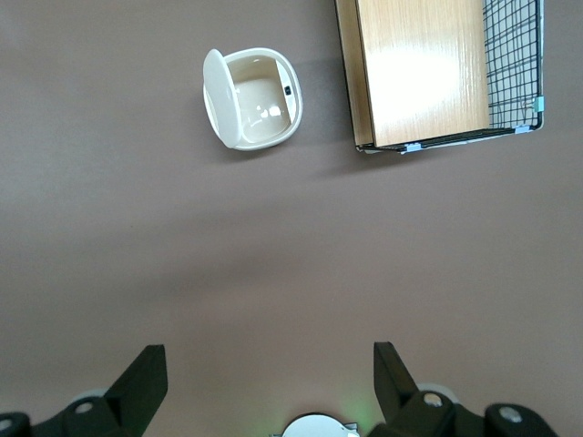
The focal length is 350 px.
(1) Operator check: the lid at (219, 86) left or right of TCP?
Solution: left
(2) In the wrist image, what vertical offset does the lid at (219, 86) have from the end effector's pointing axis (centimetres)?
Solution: up 18.5
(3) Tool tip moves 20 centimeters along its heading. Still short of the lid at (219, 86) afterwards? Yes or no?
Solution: yes
